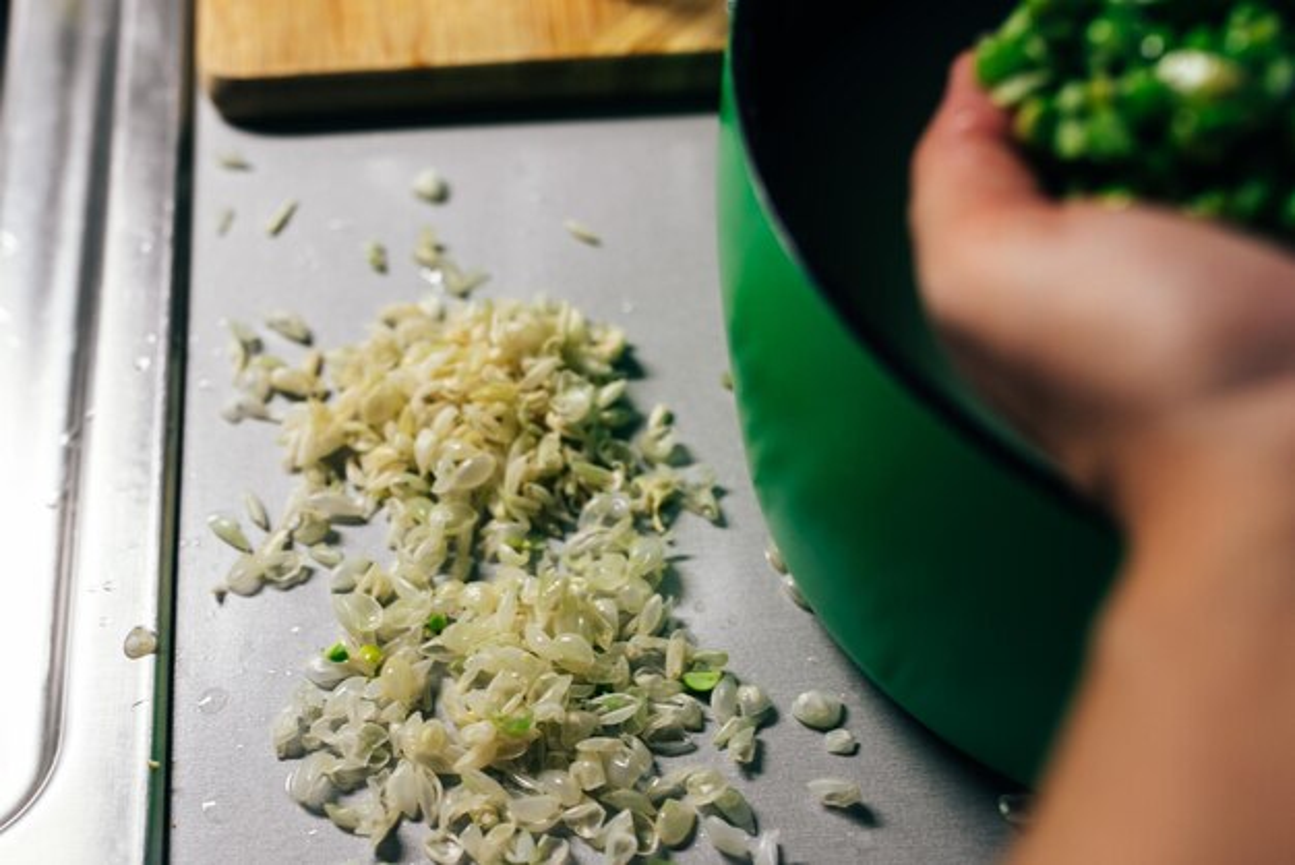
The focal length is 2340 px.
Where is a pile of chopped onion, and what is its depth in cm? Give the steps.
Position in the image: (495, 590)
Endpoints: (375, 325), (611, 859)
Size in the image = sqrt((611 - 375)^2 + (859 - 325)^2) = 584 px
Real size ≈ 19.0 cm
Depth = focal length * real size / size in the image = 2340 * 19.0 / 584 = 76.1 cm
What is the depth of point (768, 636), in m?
0.769
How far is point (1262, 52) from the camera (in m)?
0.595
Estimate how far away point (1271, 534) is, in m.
0.543
